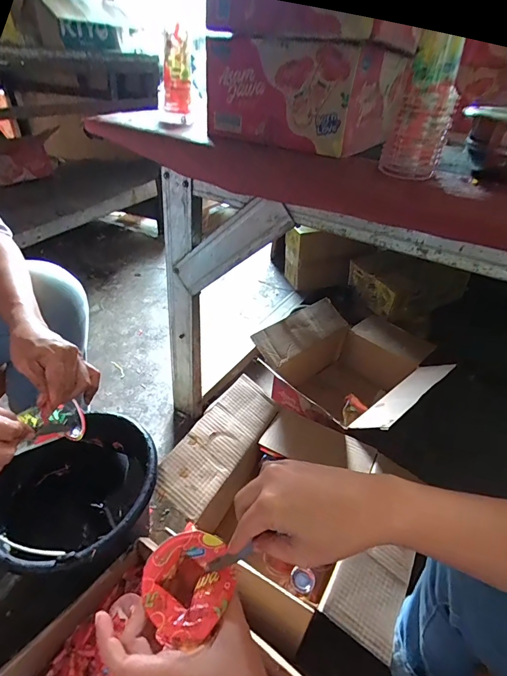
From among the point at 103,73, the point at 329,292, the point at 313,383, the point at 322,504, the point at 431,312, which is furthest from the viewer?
the point at 103,73

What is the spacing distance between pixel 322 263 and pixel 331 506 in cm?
116.9

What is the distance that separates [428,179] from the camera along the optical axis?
0.473m

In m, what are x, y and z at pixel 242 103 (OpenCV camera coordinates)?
(-0.017, -0.349, 0.552)

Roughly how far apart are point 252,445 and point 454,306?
888mm

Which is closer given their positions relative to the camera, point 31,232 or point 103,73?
point 31,232

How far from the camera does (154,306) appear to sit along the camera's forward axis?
1.426 m

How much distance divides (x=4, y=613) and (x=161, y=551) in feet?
1.871

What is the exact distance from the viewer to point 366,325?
1.134 metres

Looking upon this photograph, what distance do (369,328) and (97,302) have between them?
1020 mm

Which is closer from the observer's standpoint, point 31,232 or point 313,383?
point 313,383

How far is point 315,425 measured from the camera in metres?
0.847

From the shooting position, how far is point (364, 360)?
1.135 metres

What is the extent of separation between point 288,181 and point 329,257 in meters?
0.738

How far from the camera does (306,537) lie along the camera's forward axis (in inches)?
9.70

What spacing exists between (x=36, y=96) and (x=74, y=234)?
0.736 meters

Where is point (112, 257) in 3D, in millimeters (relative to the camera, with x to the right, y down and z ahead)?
(-734, -417, 1934)

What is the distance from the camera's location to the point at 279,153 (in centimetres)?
56.7

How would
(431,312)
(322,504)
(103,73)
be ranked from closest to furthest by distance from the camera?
(322,504) < (431,312) < (103,73)

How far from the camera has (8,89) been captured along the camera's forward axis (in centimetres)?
188.6

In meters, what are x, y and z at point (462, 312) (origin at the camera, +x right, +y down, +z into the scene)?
(0.717, -0.088, 1.273)

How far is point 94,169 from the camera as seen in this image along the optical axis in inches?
64.50

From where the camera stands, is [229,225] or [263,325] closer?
[229,225]
